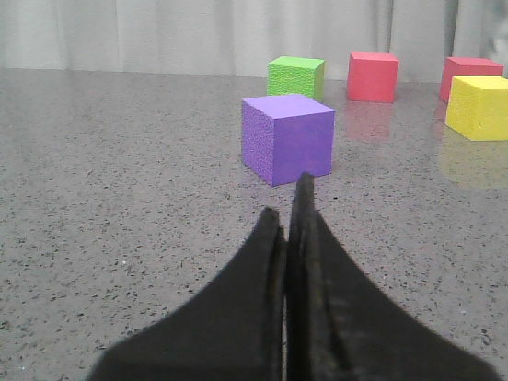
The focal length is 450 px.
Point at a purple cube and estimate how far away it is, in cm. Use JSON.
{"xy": [287, 130], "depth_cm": 36.0}
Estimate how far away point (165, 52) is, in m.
0.73
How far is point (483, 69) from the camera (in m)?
0.61
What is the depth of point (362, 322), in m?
0.07
